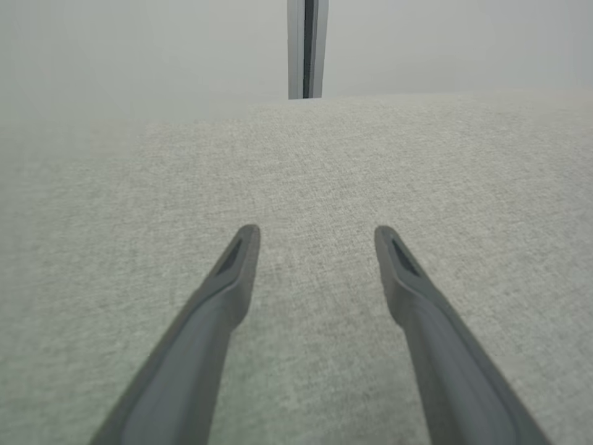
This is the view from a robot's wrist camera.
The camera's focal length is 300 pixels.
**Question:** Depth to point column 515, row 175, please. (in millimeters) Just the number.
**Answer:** 183

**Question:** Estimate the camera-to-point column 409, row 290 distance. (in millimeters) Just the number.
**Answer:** 75

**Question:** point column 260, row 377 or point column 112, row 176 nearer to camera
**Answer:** point column 260, row 377

